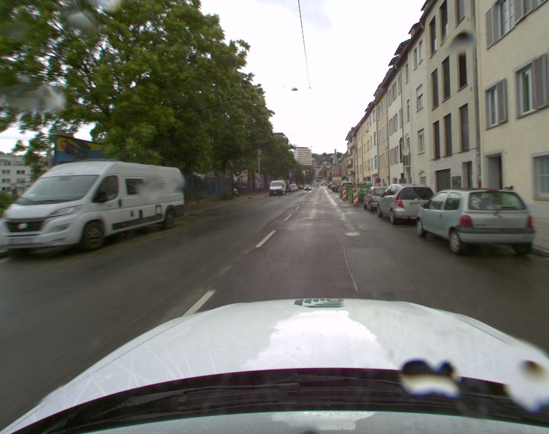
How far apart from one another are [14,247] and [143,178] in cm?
385

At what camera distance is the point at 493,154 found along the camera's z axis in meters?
11.9

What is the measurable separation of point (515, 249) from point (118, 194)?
1055 centimetres

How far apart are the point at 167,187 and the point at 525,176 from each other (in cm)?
1371

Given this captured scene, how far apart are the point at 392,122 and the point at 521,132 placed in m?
21.2

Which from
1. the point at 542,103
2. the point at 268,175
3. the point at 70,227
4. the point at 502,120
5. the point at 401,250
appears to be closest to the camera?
the point at 401,250

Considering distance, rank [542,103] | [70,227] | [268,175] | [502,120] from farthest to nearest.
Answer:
[268,175]
[502,120]
[542,103]
[70,227]

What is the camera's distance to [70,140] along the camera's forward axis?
13727 millimetres

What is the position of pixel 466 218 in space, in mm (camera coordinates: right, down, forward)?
(4012, 47, 5870)

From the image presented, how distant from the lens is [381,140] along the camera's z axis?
36870mm

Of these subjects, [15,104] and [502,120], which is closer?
[502,120]

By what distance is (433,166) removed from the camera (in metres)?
18.4

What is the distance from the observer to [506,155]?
1106 cm

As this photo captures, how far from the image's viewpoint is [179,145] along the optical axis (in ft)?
67.3

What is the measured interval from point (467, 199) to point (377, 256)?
2.26 metres

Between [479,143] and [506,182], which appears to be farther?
[479,143]

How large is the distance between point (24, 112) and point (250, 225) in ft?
35.7

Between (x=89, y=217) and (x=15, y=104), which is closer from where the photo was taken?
(x=89, y=217)

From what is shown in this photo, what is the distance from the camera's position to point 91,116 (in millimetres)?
12713

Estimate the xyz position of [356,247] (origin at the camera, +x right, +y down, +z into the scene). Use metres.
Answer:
(2.08, 0.75, 7.44)

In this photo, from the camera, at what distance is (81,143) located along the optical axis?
14244 millimetres

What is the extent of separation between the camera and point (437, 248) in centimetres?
687

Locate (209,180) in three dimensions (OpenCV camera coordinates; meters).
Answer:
(-5.97, -3.56, 29.64)
